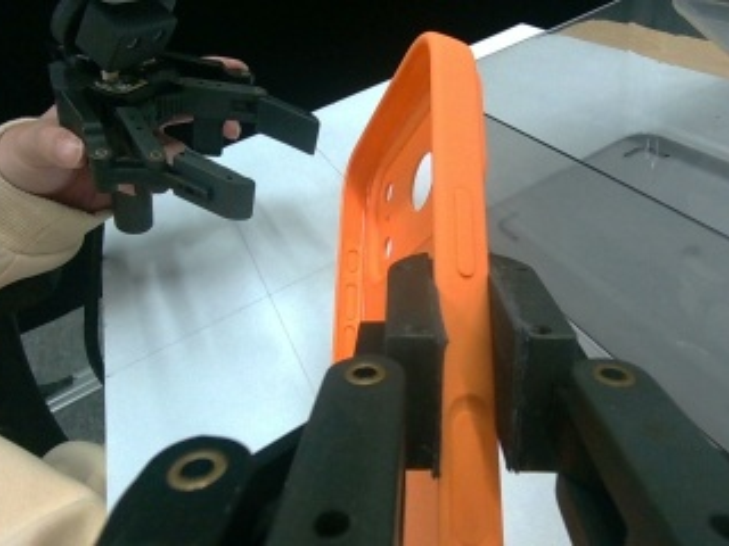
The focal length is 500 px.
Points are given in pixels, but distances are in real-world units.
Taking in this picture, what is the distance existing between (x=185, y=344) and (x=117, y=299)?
0.286 feet

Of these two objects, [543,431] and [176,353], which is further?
[176,353]

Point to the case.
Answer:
(413,214)

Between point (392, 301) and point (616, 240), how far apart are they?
0.13m

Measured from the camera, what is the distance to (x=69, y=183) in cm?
32.3

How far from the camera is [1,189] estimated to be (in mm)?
322

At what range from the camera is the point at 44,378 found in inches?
51.37

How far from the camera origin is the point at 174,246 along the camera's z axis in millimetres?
400

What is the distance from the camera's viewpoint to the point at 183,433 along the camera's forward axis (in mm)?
265

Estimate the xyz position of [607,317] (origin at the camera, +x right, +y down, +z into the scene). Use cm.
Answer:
(11.0, 2.0, 21.4)

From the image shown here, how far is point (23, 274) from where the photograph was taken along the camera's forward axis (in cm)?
36.8

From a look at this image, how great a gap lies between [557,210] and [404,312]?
0.496ft

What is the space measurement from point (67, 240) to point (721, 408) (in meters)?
0.39

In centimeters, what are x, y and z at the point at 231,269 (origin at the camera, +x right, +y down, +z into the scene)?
(-9.3, -0.2, 36.0)

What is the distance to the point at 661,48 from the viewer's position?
1.043 feet

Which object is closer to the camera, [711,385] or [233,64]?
[711,385]

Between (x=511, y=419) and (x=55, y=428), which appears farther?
(x=55, y=428)

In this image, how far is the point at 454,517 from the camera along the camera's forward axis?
0.248 feet
